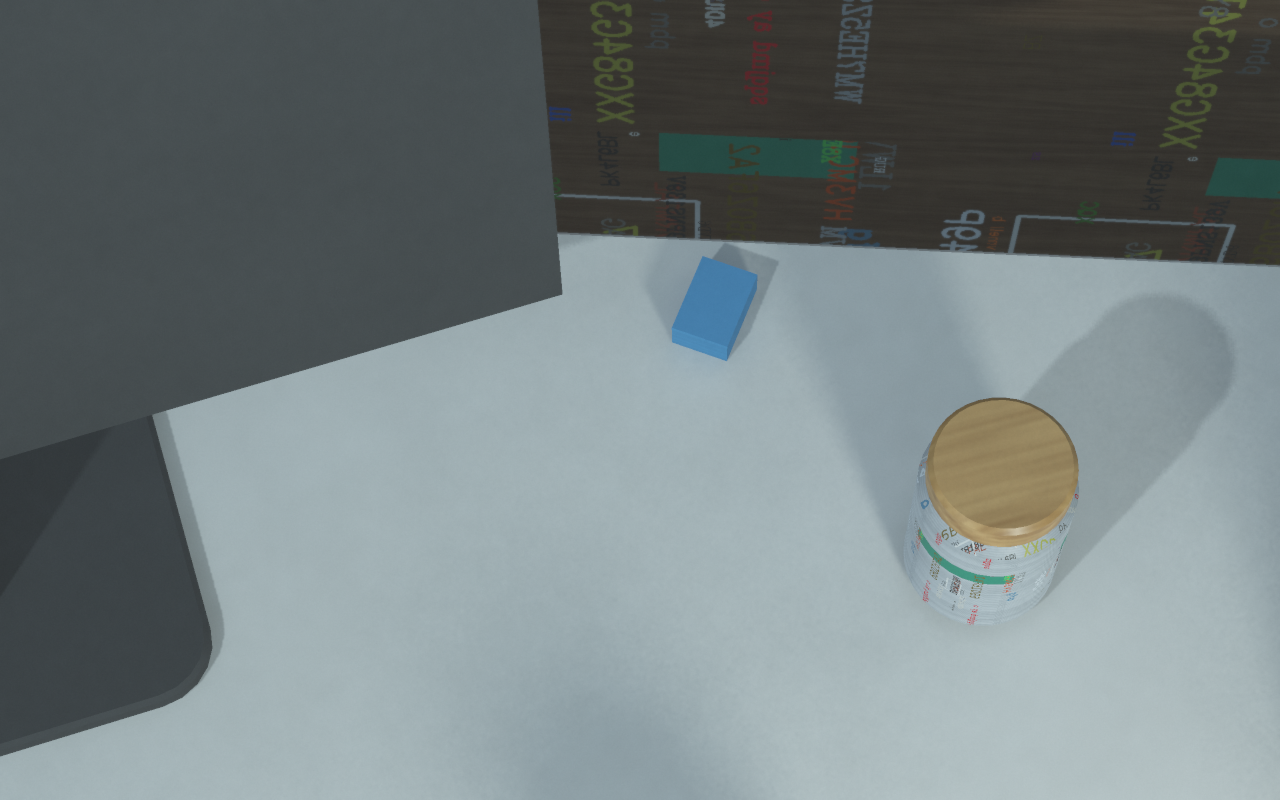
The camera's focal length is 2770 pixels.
distance from camera to the jar at pixel column 991, row 511 = 101.0 cm
measured depth of the block at pixel column 714, row 308 = 113.9 cm
nearest pick (point column 409, row 1, point column 189, row 688) = point column 409, row 1
point column 1257, row 61 depth from viewpoint = 158.9 cm
farther from lens, point column 958, row 429 or point column 708, row 227 = point column 708, row 227
